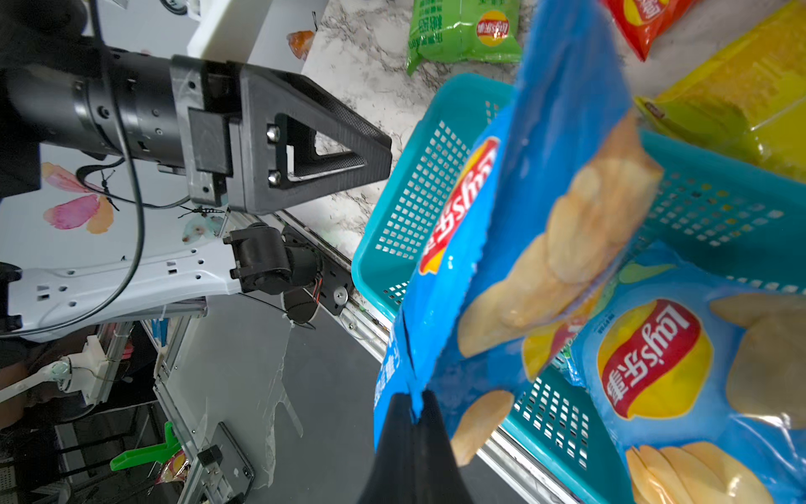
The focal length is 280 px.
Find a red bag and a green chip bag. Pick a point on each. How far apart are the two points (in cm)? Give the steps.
Red bag: pixel (645, 18), depth ≈ 28.1 cm
Green chip bag: pixel (457, 30), depth ≈ 36.1 cm
Difference in the image plane ≈ 17.8 cm
Depth difference = 36.1 - 28.1 = 8.0 cm
Straight-line distance = sqrt(difference in the image plane^2 + depth difference^2) = sqrt(17.8^2 + 8.0^2) = 19.5 cm
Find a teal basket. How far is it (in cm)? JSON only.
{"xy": [728, 212], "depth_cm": 22.7}
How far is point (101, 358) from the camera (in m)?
0.90
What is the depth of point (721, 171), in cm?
20.4
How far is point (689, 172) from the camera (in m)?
0.22
